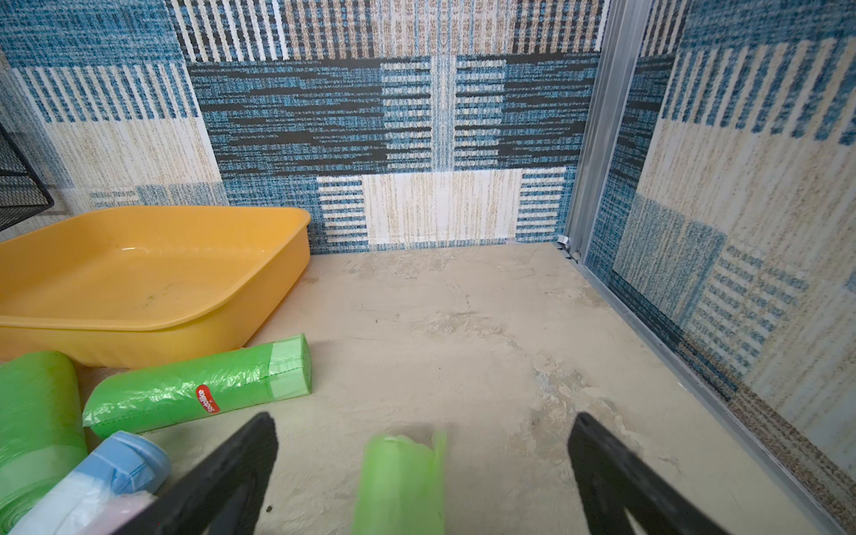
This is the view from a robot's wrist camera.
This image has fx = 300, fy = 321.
Prompt: how do i move the hand so it points straight at the green roll at (398, 482), left/right and up/down
Round it. Answer in a sentence.
Response: I'd say 1 cm to the left and 8 cm down.

Prompt: Distance the end effector must still advance to draw even with the green roll at (398, 482)? Round it. Tell me briefly.
Response: Still 3 cm.

